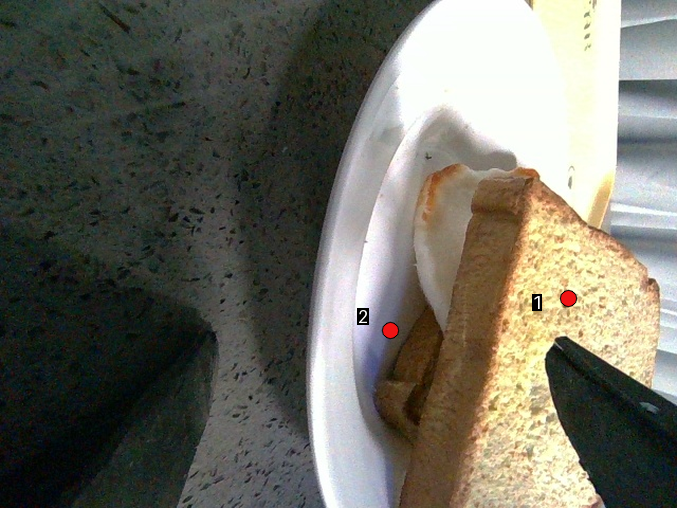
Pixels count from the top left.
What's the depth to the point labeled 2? Roughly 155 mm
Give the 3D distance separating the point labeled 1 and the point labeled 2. Roughly 62 mm
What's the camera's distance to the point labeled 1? Roughly 142 mm
